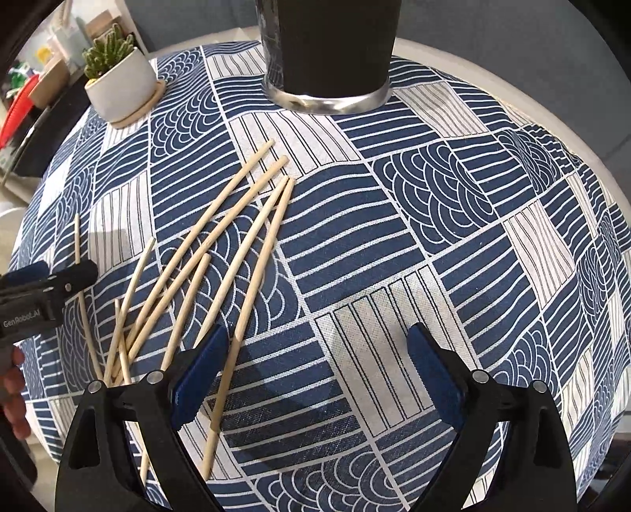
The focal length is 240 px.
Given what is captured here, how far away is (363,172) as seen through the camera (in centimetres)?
14.4

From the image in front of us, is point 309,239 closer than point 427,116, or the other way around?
point 309,239

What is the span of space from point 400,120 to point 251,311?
0.575 feet

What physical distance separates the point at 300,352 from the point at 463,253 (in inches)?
4.35

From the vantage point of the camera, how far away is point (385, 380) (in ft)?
0.36

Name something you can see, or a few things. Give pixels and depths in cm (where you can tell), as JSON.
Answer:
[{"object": "dark holder", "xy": [331, 43]}, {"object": "chopsticks", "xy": [227, 219], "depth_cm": 13.3}]

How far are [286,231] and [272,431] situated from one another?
0.359 feet

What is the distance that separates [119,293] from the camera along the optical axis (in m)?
0.12

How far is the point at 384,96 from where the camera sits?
6.49 inches

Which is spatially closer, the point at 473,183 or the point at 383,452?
the point at 383,452

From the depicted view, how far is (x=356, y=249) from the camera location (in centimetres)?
12.9

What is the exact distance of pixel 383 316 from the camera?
0.390ft

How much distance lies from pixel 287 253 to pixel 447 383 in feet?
0.32

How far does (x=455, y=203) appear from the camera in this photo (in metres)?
0.14

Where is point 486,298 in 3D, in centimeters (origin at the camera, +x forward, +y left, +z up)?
(11.9, -10.4, -2.2)

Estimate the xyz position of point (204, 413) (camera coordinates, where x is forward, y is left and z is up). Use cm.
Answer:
(10.4, 6.1, -8.3)

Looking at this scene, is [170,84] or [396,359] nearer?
[396,359]

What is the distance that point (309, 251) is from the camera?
129 mm
